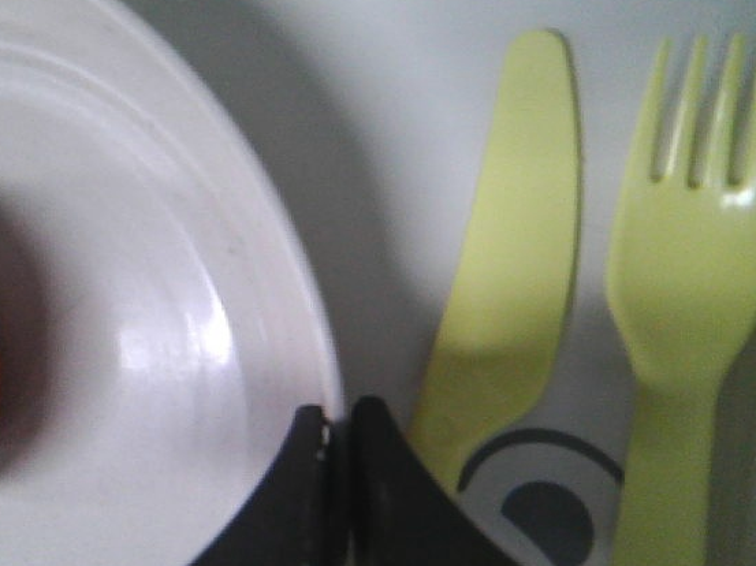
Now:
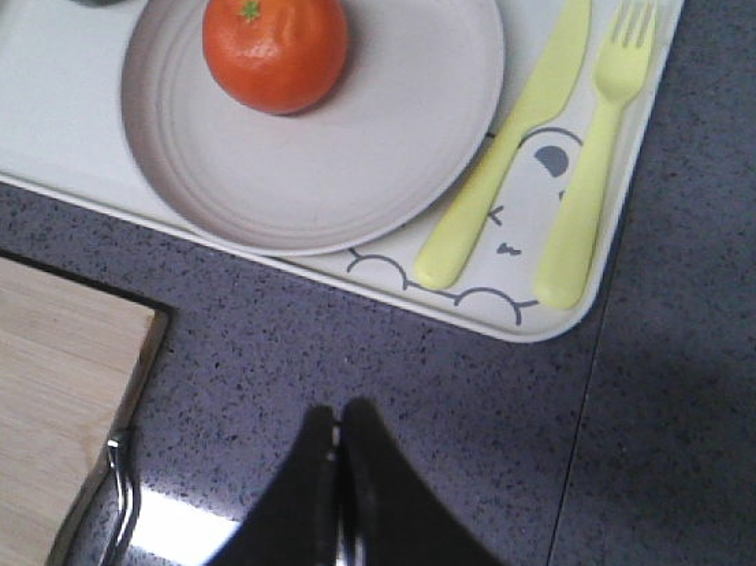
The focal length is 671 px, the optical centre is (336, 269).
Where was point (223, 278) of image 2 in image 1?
out of view
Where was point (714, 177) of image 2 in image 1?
out of view
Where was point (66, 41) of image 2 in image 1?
out of view
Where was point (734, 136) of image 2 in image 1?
out of view
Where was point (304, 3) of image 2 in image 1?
out of view
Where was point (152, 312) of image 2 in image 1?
out of view
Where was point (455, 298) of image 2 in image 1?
out of view
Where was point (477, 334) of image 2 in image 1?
out of view
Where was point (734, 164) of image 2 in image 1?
out of view
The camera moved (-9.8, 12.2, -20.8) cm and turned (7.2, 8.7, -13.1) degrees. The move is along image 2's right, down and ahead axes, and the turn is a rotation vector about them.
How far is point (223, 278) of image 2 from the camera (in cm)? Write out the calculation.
Same point in image 1: out of view, so can't triangulate
Depth by eye ≈ 35.2 cm
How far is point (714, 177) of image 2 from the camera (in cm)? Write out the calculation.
Same point in image 1: out of view, so can't triangulate
Depth by eye ≈ 31.9 cm
